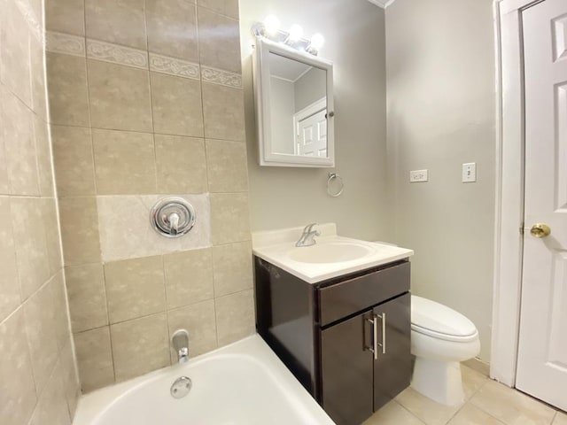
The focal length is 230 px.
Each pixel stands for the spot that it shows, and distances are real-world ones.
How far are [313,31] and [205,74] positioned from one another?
0.85 metres

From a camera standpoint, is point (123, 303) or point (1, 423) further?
point (123, 303)

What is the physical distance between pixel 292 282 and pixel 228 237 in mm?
384

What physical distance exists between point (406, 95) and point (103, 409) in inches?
91.7

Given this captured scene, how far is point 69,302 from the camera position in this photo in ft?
2.75

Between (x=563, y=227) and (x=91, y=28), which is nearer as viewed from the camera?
(x=91, y=28)

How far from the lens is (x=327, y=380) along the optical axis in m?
0.89

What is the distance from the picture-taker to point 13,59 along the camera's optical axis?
562mm

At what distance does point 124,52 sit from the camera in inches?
34.8

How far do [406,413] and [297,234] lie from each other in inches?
41.5

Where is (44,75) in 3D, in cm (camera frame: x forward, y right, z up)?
(77, -79, 45)

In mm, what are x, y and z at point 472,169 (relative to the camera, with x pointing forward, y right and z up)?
(1357, 1105, 251)

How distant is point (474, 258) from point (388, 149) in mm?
942

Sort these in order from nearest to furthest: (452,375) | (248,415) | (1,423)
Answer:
(1,423) < (248,415) < (452,375)

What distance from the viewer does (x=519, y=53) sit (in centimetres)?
115

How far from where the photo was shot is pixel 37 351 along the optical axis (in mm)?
571

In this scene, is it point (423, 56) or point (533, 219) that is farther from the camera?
point (423, 56)

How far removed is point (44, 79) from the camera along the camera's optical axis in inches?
30.2

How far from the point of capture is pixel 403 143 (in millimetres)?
1717

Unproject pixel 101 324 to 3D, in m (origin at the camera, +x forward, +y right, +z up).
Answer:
(0.88, -0.69, -0.43)

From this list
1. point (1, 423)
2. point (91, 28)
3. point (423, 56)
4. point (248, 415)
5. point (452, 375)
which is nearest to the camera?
point (1, 423)

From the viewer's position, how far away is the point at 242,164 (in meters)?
1.13

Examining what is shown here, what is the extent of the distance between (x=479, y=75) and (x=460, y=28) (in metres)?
0.32
